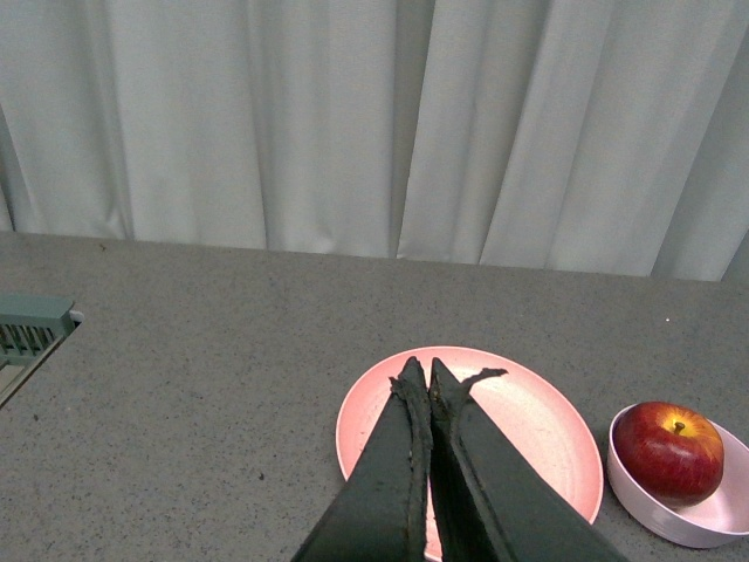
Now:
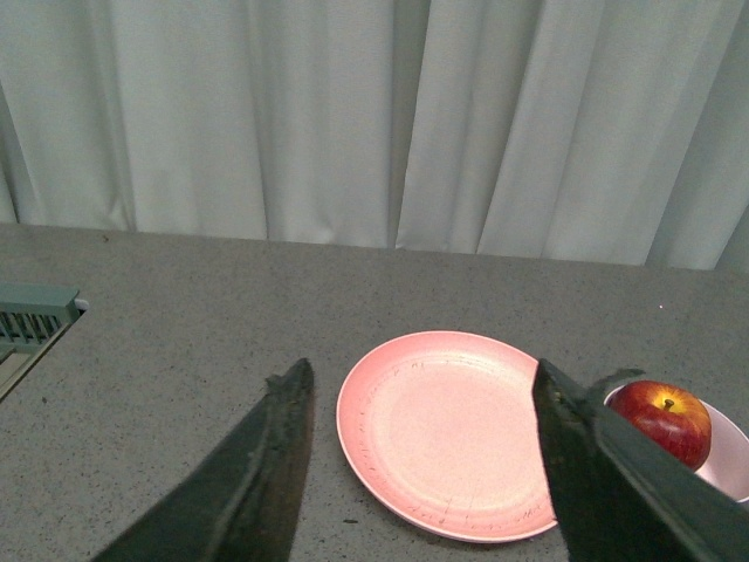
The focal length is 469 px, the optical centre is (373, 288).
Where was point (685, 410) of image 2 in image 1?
[696, 434]
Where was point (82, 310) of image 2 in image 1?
[77, 322]
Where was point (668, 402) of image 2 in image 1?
[679, 425]
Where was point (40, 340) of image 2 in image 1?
[34, 352]
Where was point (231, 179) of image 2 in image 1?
[230, 188]
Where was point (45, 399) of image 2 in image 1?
[36, 417]
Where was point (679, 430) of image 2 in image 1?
[691, 455]
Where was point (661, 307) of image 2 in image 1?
[668, 320]
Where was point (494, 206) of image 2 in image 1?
[497, 216]
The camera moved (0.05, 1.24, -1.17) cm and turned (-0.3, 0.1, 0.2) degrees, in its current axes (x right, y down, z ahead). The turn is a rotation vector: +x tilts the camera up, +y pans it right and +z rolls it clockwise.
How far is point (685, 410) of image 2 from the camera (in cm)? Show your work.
Same point in image 1: (696, 434)
Lens distortion: small
Without the rotation = (696, 434) rotated by (0.3, -0.1, -0.2) degrees = (695, 430)
Shift in y = 430 - 410 = 20 px
Pixels from centre = 430 - 288 = 142 px
Depth = (focal length × move down - pixels from centre × move ahead) / shift = (469 × 1.24 - 142 × (-1.17)) / 20 = (581.56 - (-166.14)) / 20 = 747.7 / 20 = 37.4 cm
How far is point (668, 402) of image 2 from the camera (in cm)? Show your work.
Same point in image 1: (679, 425)
Lens distortion: small
Without the rotation = (679, 425) rotated by (0.3, -0.1, -0.2) degrees = (678, 421)
Shift in y = 421 - 402 = 19 px
Pixels from centre = 421 - 288 = 133 px
Depth = (focal length × move down - pixels from centre × move ahead) / shift = (469 × 1.24 - 133 × (-1.17)) / 19 = (581.56 - (-155.61)) / 19 = 737.17 / 19 = 38.8 cm
